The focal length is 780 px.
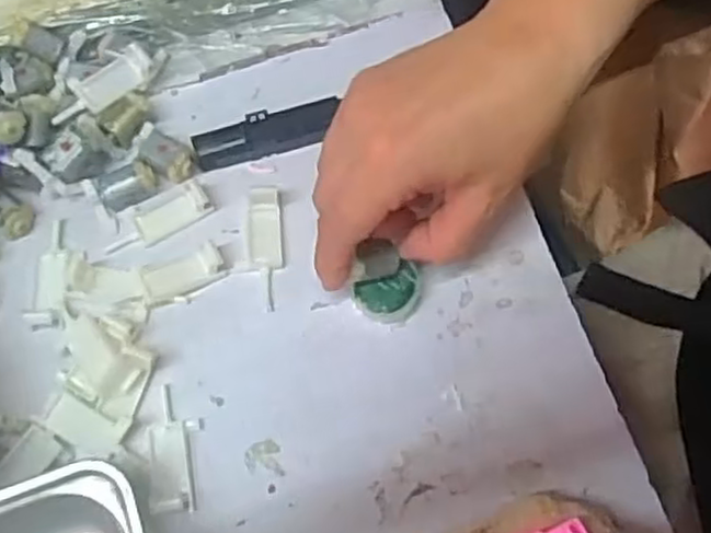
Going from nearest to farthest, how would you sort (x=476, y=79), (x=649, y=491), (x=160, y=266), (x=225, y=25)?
(x=476, y=79), (x=649, y=491), (x=160, y=266), (x=225, y=25)

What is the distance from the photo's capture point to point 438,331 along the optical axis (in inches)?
15.03

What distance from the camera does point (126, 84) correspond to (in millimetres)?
412

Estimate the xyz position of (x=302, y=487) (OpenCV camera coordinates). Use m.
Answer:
(-0.024, 0.102, 0.359)

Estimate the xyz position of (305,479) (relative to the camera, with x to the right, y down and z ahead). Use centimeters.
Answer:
(-2.3, 9.8, 36.1)

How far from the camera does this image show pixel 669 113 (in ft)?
3.092

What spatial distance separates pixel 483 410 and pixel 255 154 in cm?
17.6

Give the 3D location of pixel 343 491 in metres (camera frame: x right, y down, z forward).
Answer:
(-0.006, 0.104, 0.359)

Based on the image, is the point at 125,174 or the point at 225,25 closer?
the point at 125,174

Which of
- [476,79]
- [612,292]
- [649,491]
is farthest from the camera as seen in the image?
[612,292]

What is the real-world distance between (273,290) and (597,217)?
2.433 feet

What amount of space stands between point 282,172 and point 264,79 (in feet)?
0.194

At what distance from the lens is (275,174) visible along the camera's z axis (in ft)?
1.350

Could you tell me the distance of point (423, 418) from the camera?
1.206 feet

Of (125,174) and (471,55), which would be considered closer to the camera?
(471,55)

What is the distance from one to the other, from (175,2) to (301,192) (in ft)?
0.441

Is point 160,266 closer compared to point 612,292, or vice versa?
point 160,266

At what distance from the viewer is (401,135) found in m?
0.302

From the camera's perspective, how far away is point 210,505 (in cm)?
35.6

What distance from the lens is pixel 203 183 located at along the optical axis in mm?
412

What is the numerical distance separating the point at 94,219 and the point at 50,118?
0.191ft

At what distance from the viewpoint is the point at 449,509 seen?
13.95 inches

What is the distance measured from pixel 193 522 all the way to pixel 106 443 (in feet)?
0.177
